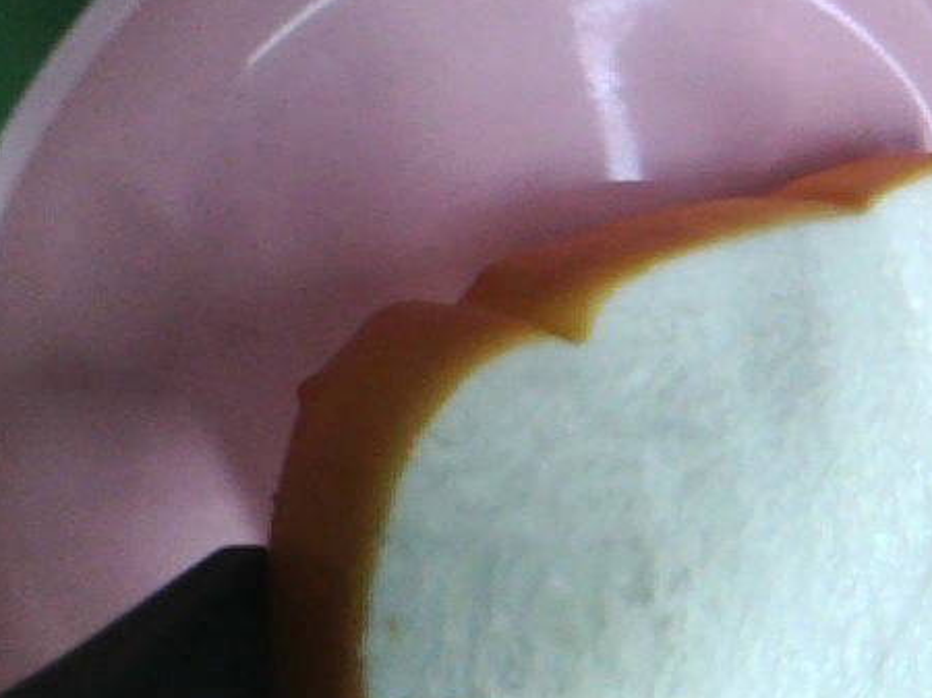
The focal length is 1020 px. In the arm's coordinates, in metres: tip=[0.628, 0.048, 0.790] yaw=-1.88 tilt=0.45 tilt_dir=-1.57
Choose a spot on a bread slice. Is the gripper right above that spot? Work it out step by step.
Bread slice: at (624, 525)
Spot straight below the gripper: (615, 611)
Error right in the picture ≈ 0.001 m
Error up in the picture ≈ 0.010 m
Picture right, in the arm's axes = (cos(yaw), sin(yaw)) = (cos(-1.88), sin(-1.88)) = (-0.304, -0.953)
Picture up, in the arm's axes = (-sin(yaw), cos(yaw)) = (0.953, -0.304)
Move = error right × picture right + error up × picture up = 0.001 × (-0.304, -0.953) + 0.010 × (0.953, -0.304) = (0.009, -0.004) m
Target = tip + move = (0.628, 0.048) + (0.009, -0.004) = (0.637, 0.044) m
Length of the move = √(0.009² + (-0.004)²) = 0.010 m
Lined up (within 0.02 m)? 0.010 < 0.02, so yes
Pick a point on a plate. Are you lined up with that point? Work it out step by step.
Plate: at (328, 100)
Spot straight below the gripper: (615, 611)
Error right in the picture ≈ -0.023 m
Error up in the picture ≈ 0.058 m
Picture right, in the arm's axes = (cos(yaw), sin(yaw)) = (cos(-1.88), sin(-1.88)) = (-0.304, -0.953)
Picture up, in the arm's axes = (-sin(yaw), cos(yaw)) = (0.953, -0.304)
Move = error right × picture right + error up × picture up = -0.023 × (-0.304, -0.953) + 0.058 × (0.953, -0.304) = (0.062, 0.004) m
Target = tip + move = (0.628, 0.048) + (0.062, 0.004) = (0.690, 0.052) m
Length of the move = √(0.062² + 0.004²) = 0.062 m
Lined up (within 0.02 m)? 0.062 ≥ 0.02, so no
